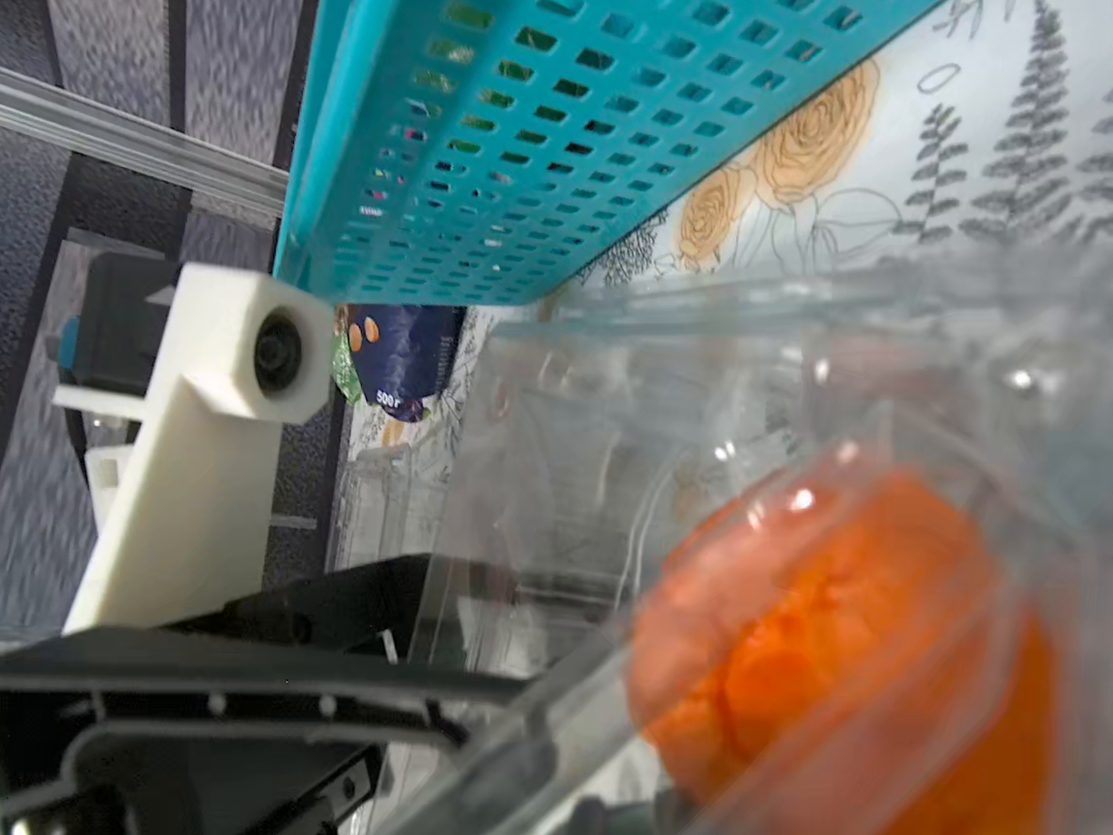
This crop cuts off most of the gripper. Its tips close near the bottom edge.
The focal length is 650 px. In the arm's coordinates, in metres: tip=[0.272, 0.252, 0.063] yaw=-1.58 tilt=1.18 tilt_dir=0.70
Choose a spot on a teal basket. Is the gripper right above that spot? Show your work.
Teal basket: at (578, 27)
Where the gripper would land: (876, 799)
Gap right in the picture ~ 0.001 m
Gap up in the picture ~ 0.135 m
Picture right, in the arm's axes = (cos(yaw), sin(yaw)) = (cos(-1.58), sin(-1.58)) = (-0.009, -1.000)
Picture up, in the arm's axes = (-sin(yaw), cos(yaw)) = (1.000, -0.009)
Move = gap right * picture right + gap up * picture up = 0.001 * (-0.009, -1.000) + 0.135 * (1.000, -0.009) = (0.135, -0.002) m
New position = tip + move = (0.272, 0.252) + (0.135, -0.002) = (0.407, 0.250) m
Length of the move = sqrt(0.135**2 + (-0.002)**2) = 0.135 m
Lined up (within 0.02 m)? 0.135 >= 0.02, so no
